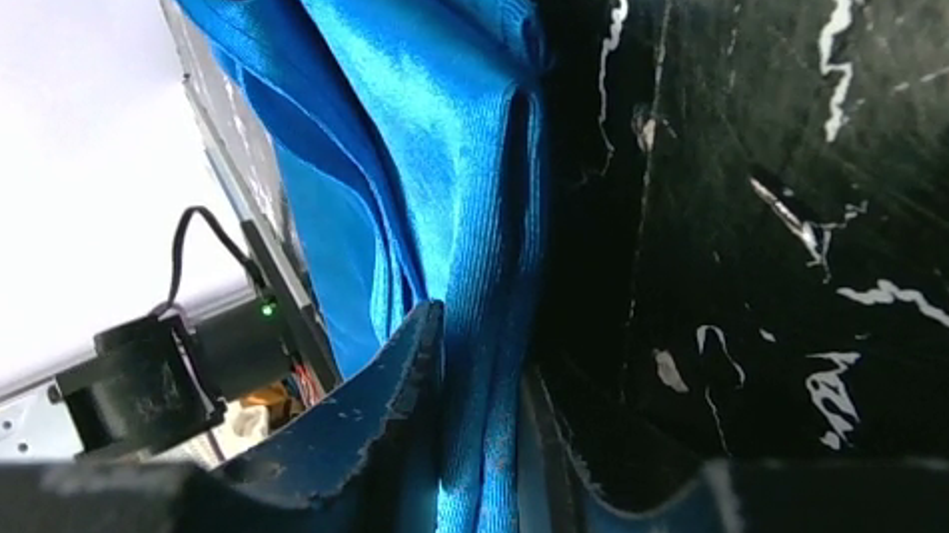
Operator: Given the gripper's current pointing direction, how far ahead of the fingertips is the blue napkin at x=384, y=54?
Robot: 0.6in
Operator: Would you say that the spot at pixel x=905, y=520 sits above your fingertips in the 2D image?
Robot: No
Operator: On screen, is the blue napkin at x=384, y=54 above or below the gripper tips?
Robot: Above
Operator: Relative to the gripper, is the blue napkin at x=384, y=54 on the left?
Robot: Yes
